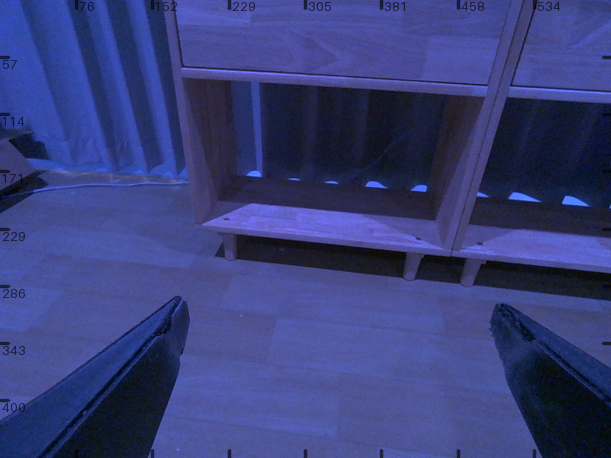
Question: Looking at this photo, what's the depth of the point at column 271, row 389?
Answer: around 67.4 cm

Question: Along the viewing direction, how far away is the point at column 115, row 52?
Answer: around 108.5 cm

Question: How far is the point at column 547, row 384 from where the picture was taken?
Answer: around 8.1 cm

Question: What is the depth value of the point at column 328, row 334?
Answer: around 78.4 cm

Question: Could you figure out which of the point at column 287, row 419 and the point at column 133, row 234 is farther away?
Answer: the point at column 133, row 234

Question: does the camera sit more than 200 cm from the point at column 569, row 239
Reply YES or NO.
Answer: NO

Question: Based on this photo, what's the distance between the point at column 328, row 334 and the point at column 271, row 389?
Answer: around 17.0 cm

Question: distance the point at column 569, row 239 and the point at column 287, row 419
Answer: around 76.6 cm

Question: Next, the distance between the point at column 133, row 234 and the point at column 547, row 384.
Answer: around 113.2 cm

